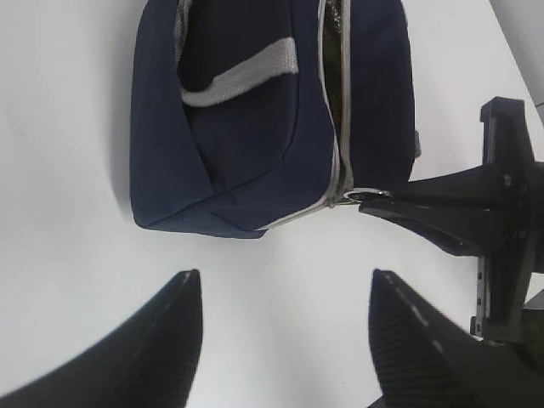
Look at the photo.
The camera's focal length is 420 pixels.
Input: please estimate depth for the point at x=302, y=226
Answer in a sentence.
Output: That's 48.9 cm.
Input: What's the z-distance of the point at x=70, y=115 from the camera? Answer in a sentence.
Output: The camera is 40.2 cm from the point at x=70, y=115.
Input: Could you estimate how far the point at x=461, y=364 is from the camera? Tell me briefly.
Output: Depth: 7.3 cm.
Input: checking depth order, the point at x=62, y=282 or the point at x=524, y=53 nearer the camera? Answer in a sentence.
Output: The point at x=62, y=282 sits closer.
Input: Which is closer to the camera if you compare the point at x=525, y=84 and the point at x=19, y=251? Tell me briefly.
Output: Should be the point at x=19, y=251.
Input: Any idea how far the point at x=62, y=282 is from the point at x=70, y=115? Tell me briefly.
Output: About 15.6 cm apart.
